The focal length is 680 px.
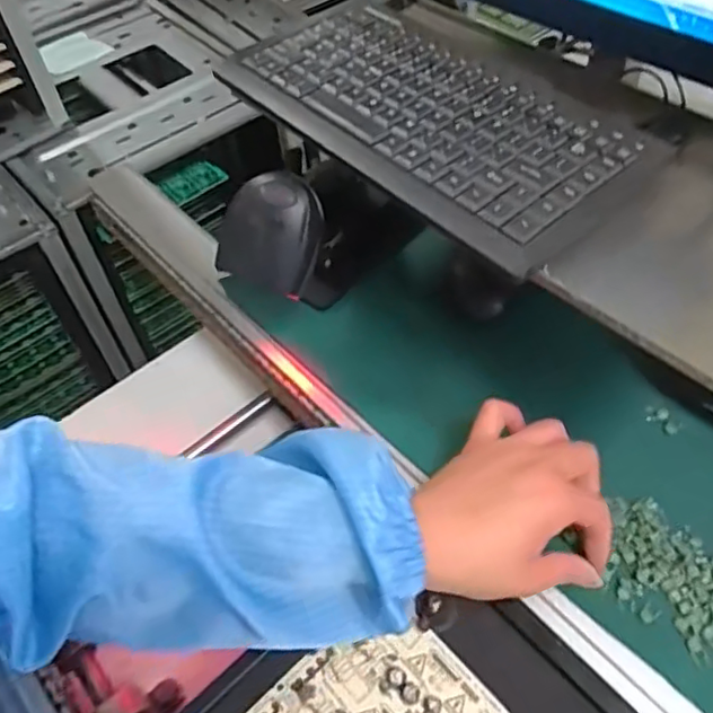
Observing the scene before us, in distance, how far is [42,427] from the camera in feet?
1.18

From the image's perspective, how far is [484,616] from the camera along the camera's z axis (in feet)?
1.43

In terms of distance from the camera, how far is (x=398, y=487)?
0.37 metres

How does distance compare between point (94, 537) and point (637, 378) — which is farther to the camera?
point (637, 378)

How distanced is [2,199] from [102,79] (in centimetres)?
24.7

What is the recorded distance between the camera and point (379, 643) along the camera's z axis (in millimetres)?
427

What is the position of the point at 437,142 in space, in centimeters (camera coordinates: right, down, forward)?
(5.2, -13.8, 42.8)

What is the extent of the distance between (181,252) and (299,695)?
1.297 ft

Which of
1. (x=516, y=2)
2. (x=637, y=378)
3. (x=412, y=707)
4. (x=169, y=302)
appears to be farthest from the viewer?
(x=169, y=302)

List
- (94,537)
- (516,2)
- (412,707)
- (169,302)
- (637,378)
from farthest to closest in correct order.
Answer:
(169,302), (637,378), (516,2), (412,707), (94,537)

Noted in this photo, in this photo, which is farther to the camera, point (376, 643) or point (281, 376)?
point (281, 376)

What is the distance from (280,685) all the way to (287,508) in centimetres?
12.4

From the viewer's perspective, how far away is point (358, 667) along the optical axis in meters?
0.42

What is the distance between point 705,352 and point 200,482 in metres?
0.27

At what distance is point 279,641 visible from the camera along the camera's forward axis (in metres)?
0.39

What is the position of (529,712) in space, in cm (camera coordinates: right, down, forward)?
(10.2, 20.8, 40.5)

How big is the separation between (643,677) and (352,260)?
37.8 centimetres

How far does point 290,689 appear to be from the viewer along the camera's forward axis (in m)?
0.42

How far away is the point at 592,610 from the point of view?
1.379 feet

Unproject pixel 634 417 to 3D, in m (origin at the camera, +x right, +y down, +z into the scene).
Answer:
(0.208, 0.046, 0.501)

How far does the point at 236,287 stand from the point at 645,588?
38.2 centimetres

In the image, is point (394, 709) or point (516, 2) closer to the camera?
point (394, 709)

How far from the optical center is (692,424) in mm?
485
